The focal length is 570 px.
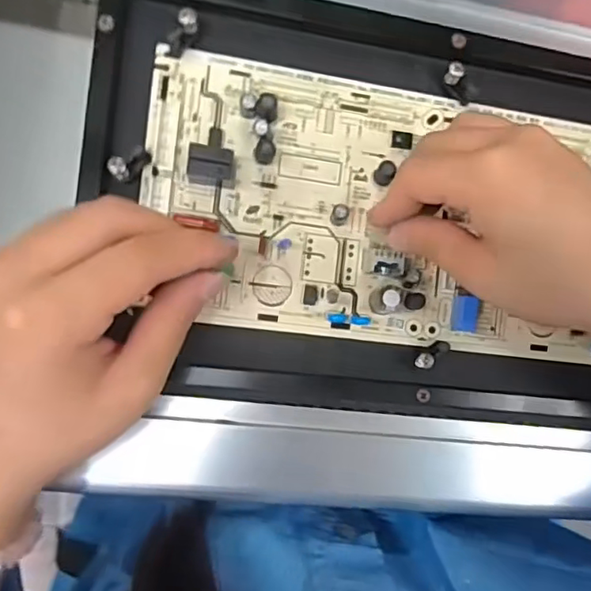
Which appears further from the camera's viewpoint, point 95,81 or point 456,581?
point 95,81

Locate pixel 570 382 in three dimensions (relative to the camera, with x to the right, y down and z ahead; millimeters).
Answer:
(156, 49, 302)

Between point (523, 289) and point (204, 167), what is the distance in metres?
0.153

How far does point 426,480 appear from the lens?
21.15 inches

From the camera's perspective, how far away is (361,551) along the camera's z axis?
271mm

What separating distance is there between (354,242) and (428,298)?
0.158 feet

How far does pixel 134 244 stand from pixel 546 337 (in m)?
0.213

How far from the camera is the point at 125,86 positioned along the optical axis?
28.5cm

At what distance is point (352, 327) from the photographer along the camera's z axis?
28.6 centimetres

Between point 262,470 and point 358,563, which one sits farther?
point 262,470

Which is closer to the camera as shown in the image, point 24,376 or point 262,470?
point 24,376

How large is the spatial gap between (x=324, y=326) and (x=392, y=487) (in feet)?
1.070

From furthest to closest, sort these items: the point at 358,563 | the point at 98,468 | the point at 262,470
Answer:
the point at 262,470
the point at 98,468
the point at 358,563

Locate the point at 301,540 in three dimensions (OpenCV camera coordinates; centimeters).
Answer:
(0.4, 12.0, 27.1)

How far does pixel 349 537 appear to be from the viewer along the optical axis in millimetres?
284

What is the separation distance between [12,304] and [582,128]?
28.7cm

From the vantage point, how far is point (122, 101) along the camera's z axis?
284mm

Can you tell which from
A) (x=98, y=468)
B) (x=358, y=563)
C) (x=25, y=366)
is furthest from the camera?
(x=98, y=468)

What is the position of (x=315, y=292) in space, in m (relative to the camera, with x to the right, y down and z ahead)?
(0.011, -0.001, 0.286)

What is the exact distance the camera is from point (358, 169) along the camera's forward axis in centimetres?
29.1

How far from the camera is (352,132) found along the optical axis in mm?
293

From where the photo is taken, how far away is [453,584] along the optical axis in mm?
240

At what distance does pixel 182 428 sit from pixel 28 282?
0.368 metres
